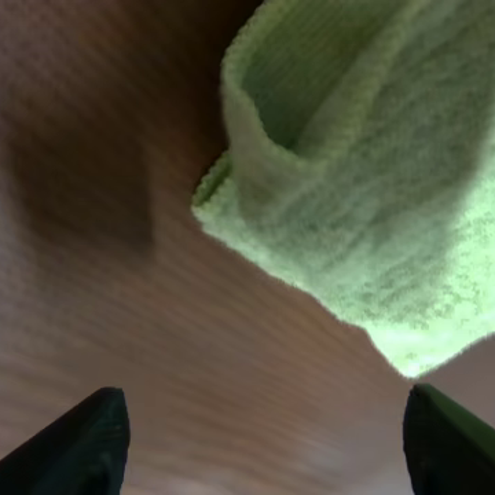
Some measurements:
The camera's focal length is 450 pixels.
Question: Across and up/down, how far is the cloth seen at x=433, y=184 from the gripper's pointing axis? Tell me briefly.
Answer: Go 47 millimetres to the right and 36 millimetres up.

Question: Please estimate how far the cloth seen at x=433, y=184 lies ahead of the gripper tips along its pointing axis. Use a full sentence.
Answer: In the gripper's forward direction, the gap from the tips to the cloth seen at x=433, y=184 measures 42 millimetres.

